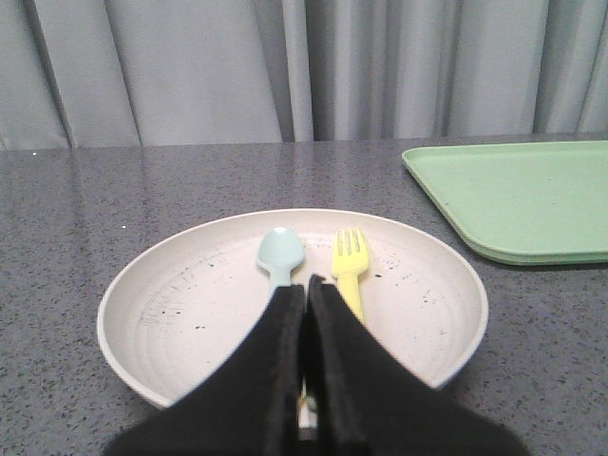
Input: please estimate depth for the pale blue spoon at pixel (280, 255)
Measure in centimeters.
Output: 31.6 cm.
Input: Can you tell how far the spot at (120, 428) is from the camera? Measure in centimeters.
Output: 20.5 cm.
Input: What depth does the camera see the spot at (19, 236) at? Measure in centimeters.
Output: 38.5 cm.
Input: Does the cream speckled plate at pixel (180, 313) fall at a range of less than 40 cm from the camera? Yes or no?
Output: Yes.
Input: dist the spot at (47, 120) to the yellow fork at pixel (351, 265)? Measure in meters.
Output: 0.512 m.
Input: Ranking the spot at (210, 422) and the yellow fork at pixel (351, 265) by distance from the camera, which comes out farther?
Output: The yellow fork at pixel (351, 265).
